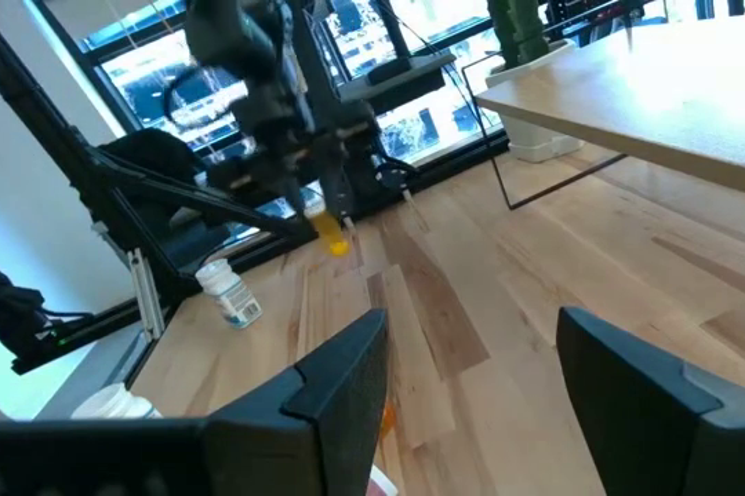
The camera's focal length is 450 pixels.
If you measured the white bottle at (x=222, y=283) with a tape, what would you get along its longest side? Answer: I'd say 4 inches.
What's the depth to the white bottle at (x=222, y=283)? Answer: It's roughly 21 inches from the lens.
